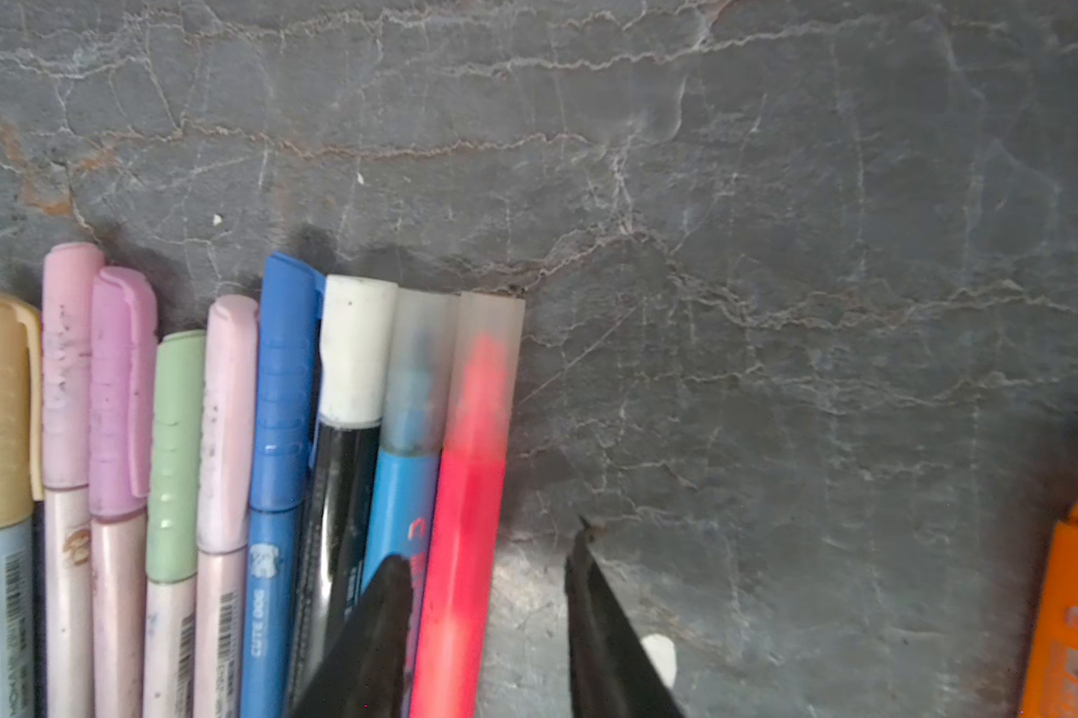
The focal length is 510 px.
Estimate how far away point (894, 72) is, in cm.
11.5
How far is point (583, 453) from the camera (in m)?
0.125
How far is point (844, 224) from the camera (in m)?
0.117
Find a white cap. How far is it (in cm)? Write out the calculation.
Location: (356, 320)
Edge pixels: (344, 426), (362, 278)
Apparent size = √((362 - 344)² + (426 - 278)²) = 149 px
Real size ≈ 3.3 cm
Distance = focal length × real size / apparent size = 510 × 3.3 / 149 = 11.3 cm
